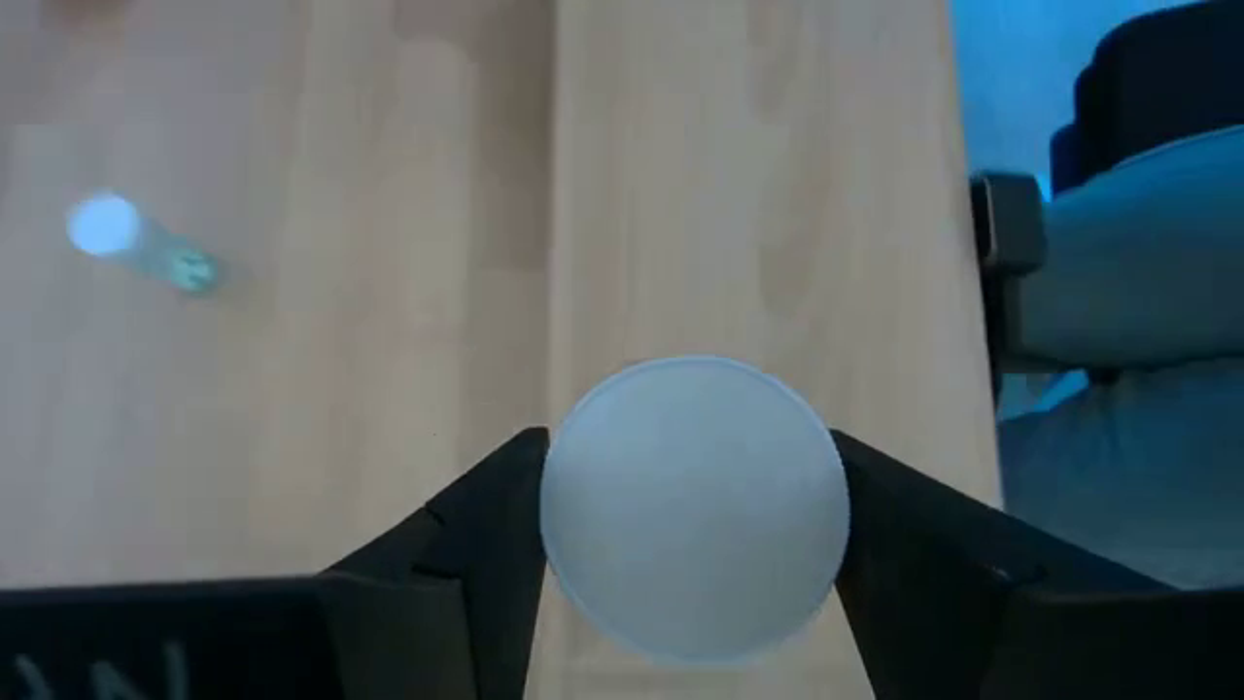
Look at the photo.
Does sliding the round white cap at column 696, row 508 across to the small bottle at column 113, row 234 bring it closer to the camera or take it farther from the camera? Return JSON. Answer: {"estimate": "farther"}
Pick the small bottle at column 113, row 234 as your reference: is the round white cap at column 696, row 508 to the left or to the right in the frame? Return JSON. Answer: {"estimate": "right"}
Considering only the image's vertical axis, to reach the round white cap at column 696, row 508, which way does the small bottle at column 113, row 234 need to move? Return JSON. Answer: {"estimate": "down"}
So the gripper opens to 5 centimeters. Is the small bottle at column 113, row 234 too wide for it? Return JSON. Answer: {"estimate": false}
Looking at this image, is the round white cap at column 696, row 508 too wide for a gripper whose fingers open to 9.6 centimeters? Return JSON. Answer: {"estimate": false}
